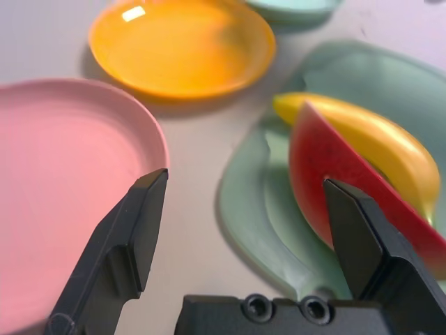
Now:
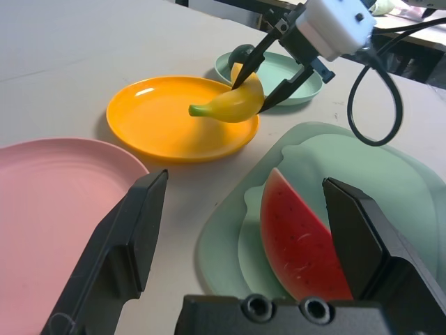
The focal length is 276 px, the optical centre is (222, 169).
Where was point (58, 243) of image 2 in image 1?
[59, 205]
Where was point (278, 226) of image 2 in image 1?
[314, 171]
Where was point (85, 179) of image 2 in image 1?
[77, 127]
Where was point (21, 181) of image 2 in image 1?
[3, 136]
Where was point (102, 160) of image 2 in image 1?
[94, 104]
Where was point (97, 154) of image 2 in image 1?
[87, 97]
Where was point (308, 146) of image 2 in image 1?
[333, 71]
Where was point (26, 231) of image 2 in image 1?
[20, 193]
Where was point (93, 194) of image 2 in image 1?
[89, 145]
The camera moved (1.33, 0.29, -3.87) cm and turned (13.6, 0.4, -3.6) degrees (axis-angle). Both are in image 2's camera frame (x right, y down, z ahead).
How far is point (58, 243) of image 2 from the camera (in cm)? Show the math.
Match in image 1: (59, 205)
Lens distortion: small
With the camera's turn undone = (59, 205) rotated by (-13.6, -0.4, 3.6) degrees = (43, 264)
Disparity in y = 264 - 243 = 21 px
Pixels from centre = 264 - 169 = 95 px
Depth = (focal length * move down - pixels from centre * move ahead) / disparity = (276 * 0.29 - 95 * (-3.87)) / 21 = (80.04 - (-367.65)) / 21 = 447.69 / 21 = 21.3 cm
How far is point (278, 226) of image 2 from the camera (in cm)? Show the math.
Match in image 1: (314, 171)
Lens distortion: small
With the camera's turn undone = (314, 171) rotated by (-13.6, -0.4, 3.6) degrees = (312, 244)
Disparity in x = 312 - 278 = 34 px
Pixels from centre = 312 - 222 = 90 px
Depth = (focal length * move right - pixels from centre * move ahead) / disparity = (276 * 1.33 - 90 * (-3.87)) / 34 = (367.08 - (-348.3)) / 34 = 715.38 / 34 = 21.0 cm
